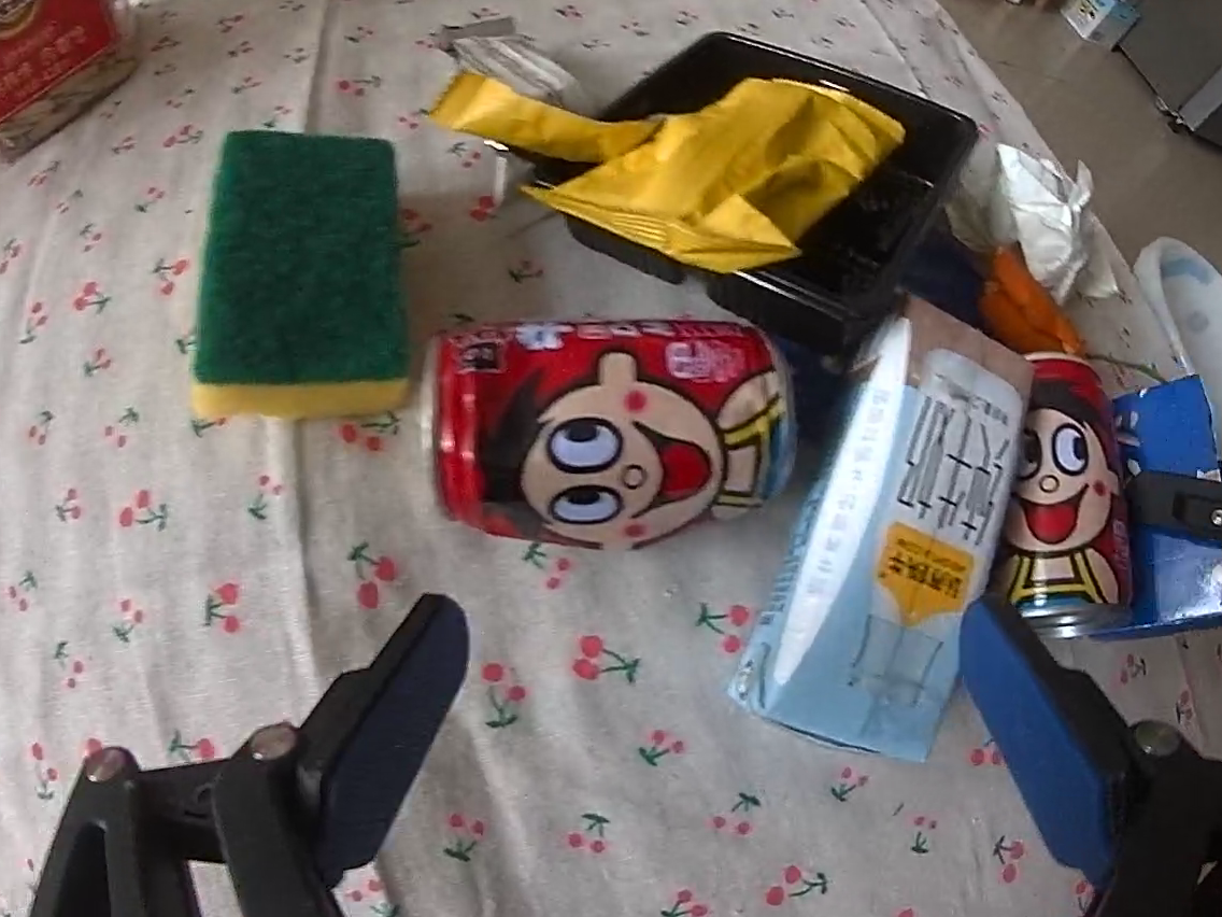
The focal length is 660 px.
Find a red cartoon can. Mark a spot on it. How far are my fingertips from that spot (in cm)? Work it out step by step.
Where the fingertips would meet: at (710, 598), depth ≈ 13.1 cm
Red cartoon can: at (610, 435), depth ≈ 14.8 cm
Forward = object depth - fingertip depth = 14.8 - 13.1 = 1.7 cm
Right of the fingertips ≈ -2.3 cm
Down from the fingertips ≈ -3.3 cm
Straight-line distance = √(forward² + right² + down²) = √(1.7² + (-2.3)² + (-3.3)²) = 4.4 cm
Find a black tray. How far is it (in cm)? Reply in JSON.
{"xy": [820, 299], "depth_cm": 16.4}
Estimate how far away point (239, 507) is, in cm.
14.8
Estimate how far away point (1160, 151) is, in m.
1.163
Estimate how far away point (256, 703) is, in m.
0.131
